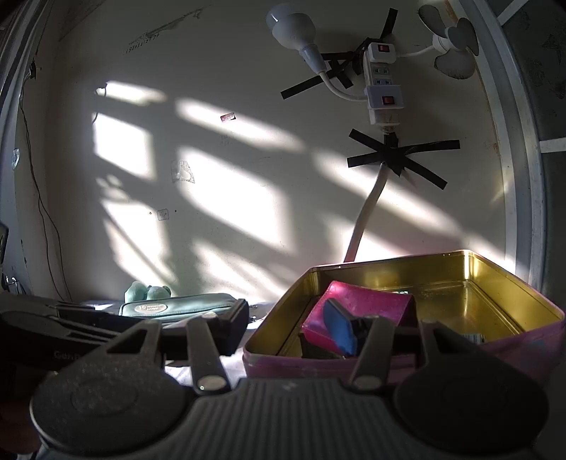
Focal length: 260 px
depth reading for the spot at (x=171, y=54):
18.6 inches.
the spot at (x=79, y=165) depth (from camera):
22.9 inches.
nearer to lens (the spot at (x=262, y=51) / the spot at (x=96, y=214)):
The spot at (x=262, y=51).
larger camera distance the spot at (x=135, y=154) or the spot at (x=476, y=302):
The spot at (x=135, y=154).
Euclidean distance the spot at (x=476, y=302) to the spot at (x=171, y=54):
32.4 inches.
the spot at (x=339, y=111) depth from viewpoint:
17.6 inches.
real distance the spot at (x=339, y=111) to the spot at (x=262, y=51):
8.6 inches.
measured distance the spot at (x=135, y=154) to the spot at (x=96, y=214):
9.0 inches.
